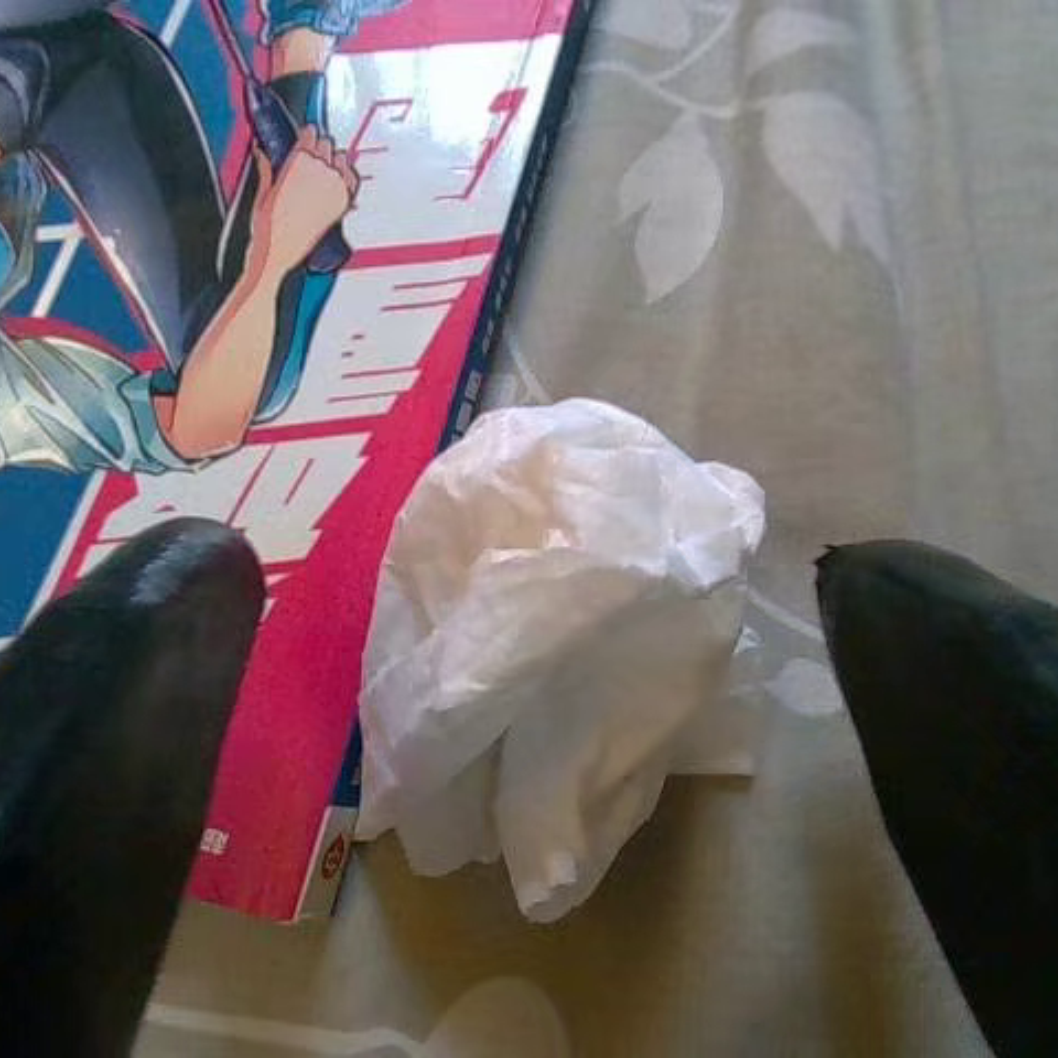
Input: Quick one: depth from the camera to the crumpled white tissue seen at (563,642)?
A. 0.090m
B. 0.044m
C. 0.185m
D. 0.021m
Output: A.
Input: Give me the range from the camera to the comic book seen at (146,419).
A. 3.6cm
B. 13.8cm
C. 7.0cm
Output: B.
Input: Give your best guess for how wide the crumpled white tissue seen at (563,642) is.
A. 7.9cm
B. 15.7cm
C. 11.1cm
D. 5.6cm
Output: D.
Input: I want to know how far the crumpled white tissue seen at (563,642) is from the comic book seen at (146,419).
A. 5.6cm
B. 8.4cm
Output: B.
